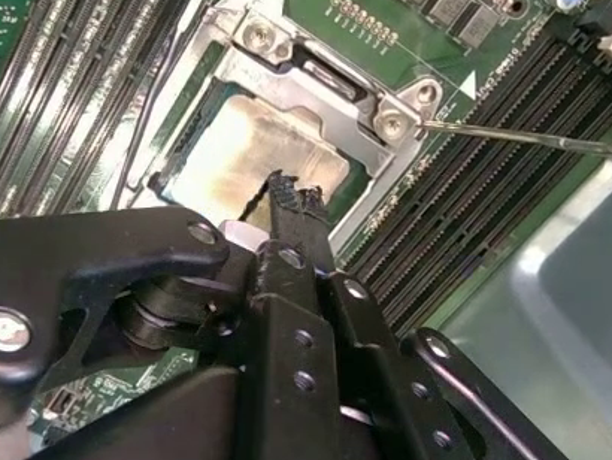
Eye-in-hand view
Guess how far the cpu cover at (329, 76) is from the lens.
16.9 cm
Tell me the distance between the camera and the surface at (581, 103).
18.4 cm
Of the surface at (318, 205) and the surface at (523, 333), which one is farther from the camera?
the surface at (523, 333)
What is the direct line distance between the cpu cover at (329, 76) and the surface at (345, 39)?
1.1 cm
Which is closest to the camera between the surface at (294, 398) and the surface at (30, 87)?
the surface at (294, 398)
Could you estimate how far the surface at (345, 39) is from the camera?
16.9 cm
